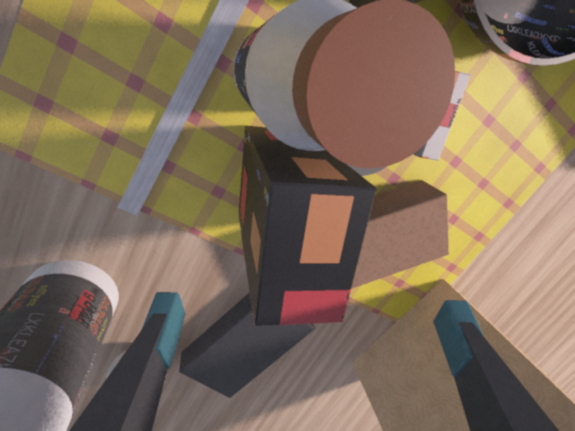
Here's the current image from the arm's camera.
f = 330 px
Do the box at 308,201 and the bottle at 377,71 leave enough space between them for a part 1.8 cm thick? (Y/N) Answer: N
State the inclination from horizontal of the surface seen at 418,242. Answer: ~0 deg
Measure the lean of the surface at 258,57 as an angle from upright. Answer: ~17 deg
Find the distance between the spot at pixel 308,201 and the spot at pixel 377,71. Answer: ~5.3 cm
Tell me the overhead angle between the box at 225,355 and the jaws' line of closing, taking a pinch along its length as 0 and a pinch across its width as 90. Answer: ~43 deg
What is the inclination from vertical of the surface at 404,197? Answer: ~0 deg
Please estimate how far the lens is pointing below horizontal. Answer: ~62 deg
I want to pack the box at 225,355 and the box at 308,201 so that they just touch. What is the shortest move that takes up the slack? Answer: ~5.1 cm
